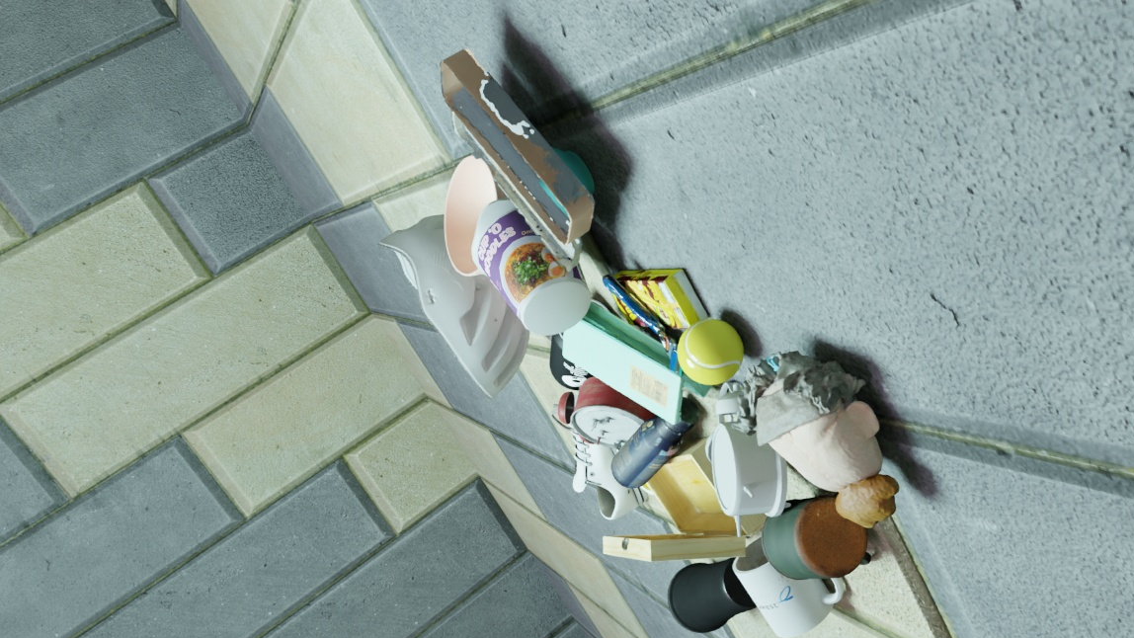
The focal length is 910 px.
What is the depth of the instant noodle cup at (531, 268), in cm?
103.6
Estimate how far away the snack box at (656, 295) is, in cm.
98.1
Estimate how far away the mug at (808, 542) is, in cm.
93.3
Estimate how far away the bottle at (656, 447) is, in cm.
114.1
